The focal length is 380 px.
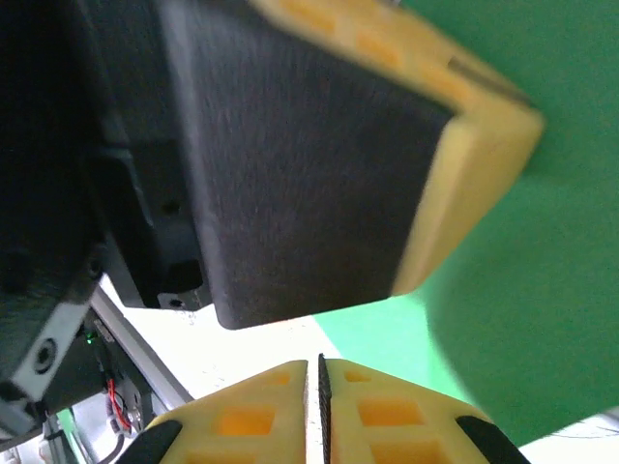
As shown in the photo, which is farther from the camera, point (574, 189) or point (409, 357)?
point (409, 357)

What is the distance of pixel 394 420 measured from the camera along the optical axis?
0.072 m

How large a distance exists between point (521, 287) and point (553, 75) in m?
0.047

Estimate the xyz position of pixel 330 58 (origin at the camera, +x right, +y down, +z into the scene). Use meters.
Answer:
(0.002, -0.019, 0.041)

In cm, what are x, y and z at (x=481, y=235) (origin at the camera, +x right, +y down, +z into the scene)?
(4.2, 0.1, 9.4)

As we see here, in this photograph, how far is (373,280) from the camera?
6.6 centimetres

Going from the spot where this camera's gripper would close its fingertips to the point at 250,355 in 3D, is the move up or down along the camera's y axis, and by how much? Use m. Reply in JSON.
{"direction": "down", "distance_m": 0.026}

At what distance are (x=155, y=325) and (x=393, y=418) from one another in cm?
25.1

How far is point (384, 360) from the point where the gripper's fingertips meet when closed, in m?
0.041

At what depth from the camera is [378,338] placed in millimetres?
126

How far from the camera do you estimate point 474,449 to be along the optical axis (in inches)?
2.11

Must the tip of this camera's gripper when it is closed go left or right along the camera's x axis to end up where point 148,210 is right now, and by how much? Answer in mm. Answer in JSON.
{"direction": "left", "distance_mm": 28}

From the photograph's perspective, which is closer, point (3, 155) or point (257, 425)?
point (3, 155)

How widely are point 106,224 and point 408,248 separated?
50 mm

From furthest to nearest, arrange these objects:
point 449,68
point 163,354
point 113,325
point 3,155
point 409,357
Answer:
point 113,325 > point 163,354 > point 409,357 > point 449,68 > point 3,155

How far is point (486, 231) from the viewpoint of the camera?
9.2 centimetres

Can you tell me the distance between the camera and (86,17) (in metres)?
0.042

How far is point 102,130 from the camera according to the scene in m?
0.053

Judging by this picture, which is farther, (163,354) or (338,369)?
(163,354)

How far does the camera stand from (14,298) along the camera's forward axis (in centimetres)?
5.2

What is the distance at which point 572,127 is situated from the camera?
0.075 m

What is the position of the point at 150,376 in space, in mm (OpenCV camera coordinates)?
(-137, 123, 317)

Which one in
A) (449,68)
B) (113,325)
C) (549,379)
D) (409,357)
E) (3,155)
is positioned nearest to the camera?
(3,155)

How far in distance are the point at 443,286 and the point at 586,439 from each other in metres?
0.046

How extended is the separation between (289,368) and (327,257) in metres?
0.034

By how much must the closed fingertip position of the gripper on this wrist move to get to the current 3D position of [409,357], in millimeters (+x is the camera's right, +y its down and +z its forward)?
(29, 4, 25)

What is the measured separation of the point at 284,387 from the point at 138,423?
348 mm
